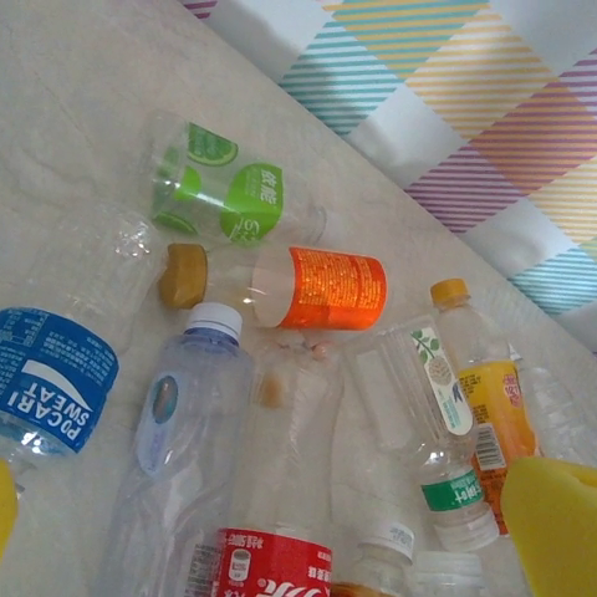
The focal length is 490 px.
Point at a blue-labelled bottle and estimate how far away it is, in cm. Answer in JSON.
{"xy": [31, 379], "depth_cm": 18.9}
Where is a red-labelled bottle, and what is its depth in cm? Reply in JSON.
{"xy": [280, 566], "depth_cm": 22.7}
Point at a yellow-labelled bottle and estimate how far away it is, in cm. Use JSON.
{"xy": [491, 398], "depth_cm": 37.6}
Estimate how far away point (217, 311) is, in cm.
28.4
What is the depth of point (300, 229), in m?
0.34
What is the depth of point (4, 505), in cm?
9.0
